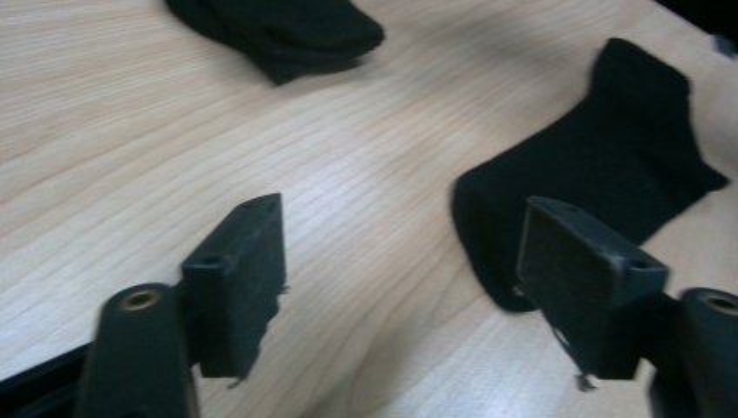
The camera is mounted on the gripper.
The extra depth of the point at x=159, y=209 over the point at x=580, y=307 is 5.1 cm.
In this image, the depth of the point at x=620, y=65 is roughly 26.8 cm.
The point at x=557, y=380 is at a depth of 12.9 cm.
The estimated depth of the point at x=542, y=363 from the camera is 13.2 cm.
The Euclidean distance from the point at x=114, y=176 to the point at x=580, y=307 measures 14.4 cm.
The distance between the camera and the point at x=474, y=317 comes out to 13.5 cm.
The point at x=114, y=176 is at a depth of 12.9 cm.
